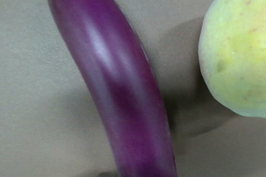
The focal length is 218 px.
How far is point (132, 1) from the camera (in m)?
0.15
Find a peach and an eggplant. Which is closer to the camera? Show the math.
Peach: pixel (264, 44), depth ≈ 9.8 cm
Eggplant: pixel (119, 99), depth ≈ 12.4 cm
Comparison: 9.8 < 12.4
Answer: peach
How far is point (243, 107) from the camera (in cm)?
11.9
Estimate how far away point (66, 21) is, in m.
0.12
